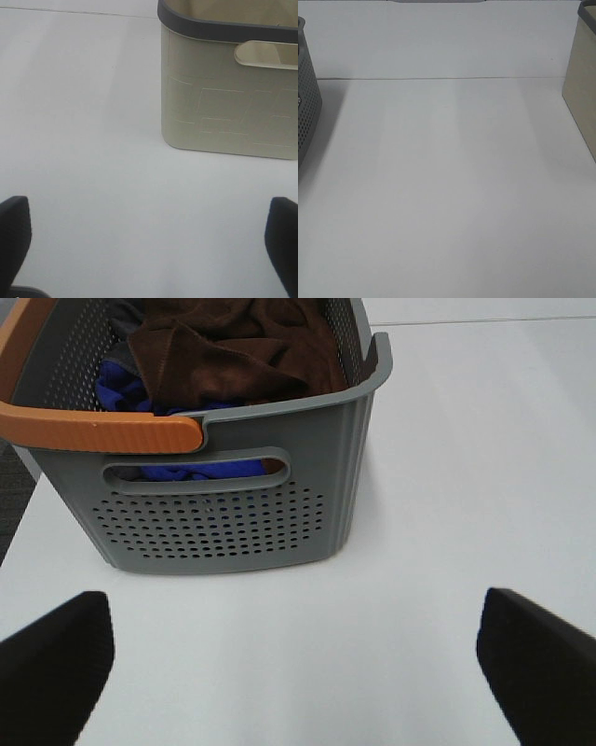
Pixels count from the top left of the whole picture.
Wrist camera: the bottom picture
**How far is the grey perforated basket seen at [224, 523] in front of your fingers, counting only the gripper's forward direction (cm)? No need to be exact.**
22

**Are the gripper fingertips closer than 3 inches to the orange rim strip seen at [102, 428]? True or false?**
false

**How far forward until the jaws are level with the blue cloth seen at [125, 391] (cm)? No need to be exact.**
39

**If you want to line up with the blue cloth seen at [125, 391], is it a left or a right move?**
left

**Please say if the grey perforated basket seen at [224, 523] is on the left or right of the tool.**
left

